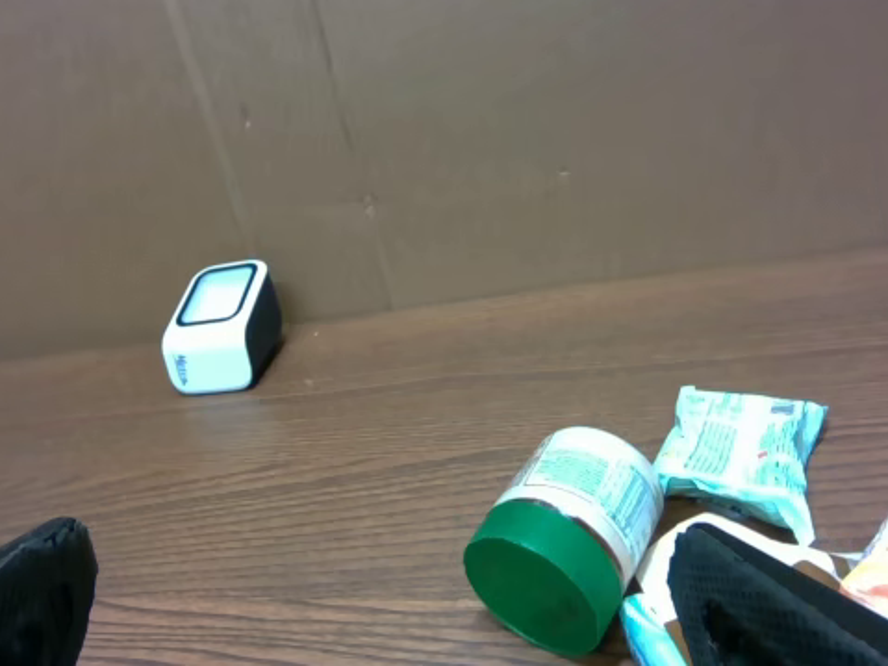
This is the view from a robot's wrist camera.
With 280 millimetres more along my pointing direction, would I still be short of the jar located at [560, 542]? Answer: No.
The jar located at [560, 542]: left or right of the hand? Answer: Right.
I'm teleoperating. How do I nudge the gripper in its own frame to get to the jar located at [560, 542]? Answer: Right 70 millimetres, down 109 millimetres and forward 115 millimetres.
